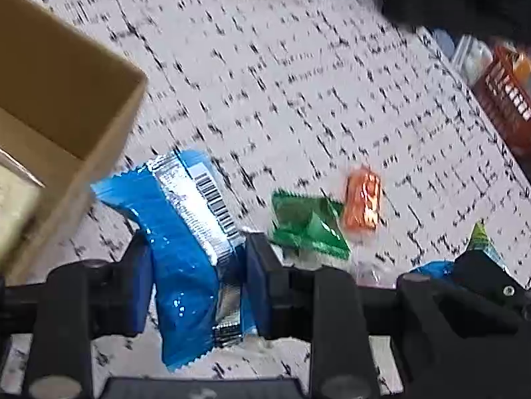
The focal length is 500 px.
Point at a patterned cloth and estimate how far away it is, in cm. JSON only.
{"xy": [295, 84], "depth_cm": 44.1}
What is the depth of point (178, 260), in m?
0.130
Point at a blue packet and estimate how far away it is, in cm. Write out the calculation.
Pixel: (172, 196)
Opposite edges: (148, 162), (222, 345)
Span in the image = √((222 − 148)² + (345 − 162)²) = 197 px
Physical span ≈ 5.7 cm
Distance from the camera = focal length × physical span / span in the image = 500 × 5.7 / 197 = 14.5 cm
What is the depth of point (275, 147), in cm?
38.8
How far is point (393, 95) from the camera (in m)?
0.484
